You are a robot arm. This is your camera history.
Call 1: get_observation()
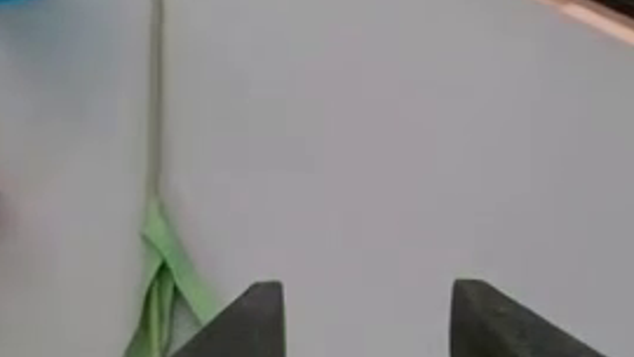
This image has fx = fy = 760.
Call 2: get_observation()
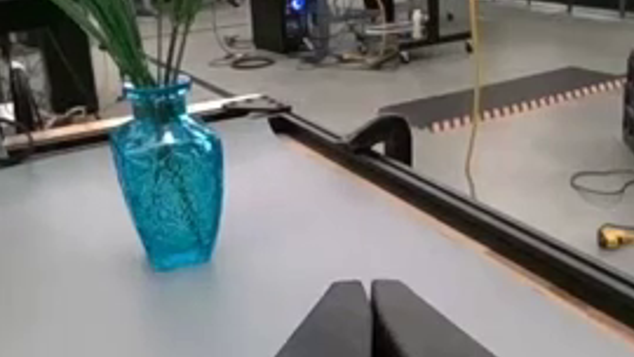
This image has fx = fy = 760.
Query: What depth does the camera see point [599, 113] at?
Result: approximately 441.3 cm
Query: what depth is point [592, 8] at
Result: approximately 641.7 cm
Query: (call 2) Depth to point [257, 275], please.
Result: approximately 51.9 cm
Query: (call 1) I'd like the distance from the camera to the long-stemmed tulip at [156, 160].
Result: approximately 40.8 cm
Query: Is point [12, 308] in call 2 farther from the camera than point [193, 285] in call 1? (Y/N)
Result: Y
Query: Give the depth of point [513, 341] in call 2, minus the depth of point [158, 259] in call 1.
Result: 7.1 cm
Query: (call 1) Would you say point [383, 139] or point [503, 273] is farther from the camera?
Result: point [383, 139]
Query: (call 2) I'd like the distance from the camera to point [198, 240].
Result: approximately 53.9 cm
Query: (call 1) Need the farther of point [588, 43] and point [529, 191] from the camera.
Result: point [588, 43]
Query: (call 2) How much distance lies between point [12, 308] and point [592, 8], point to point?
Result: approximately 660.6 cm
